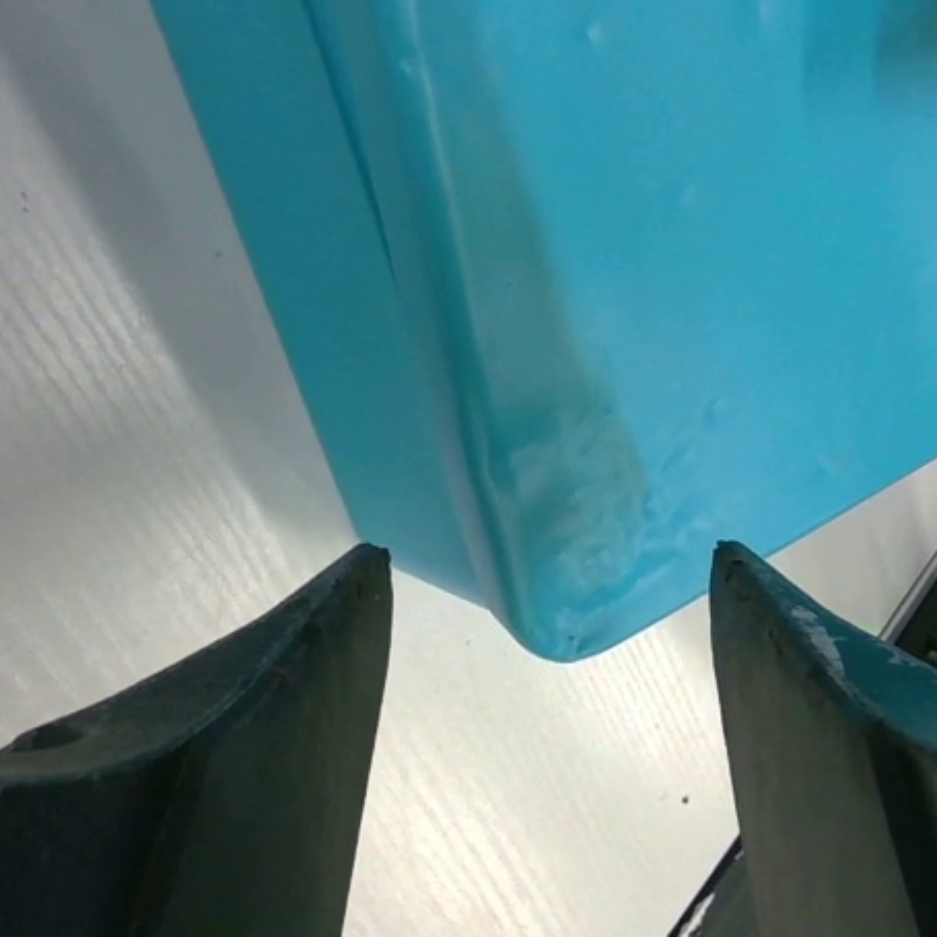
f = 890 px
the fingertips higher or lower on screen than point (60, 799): higher
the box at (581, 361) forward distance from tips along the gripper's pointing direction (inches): 0.7
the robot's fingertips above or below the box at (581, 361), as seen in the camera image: below
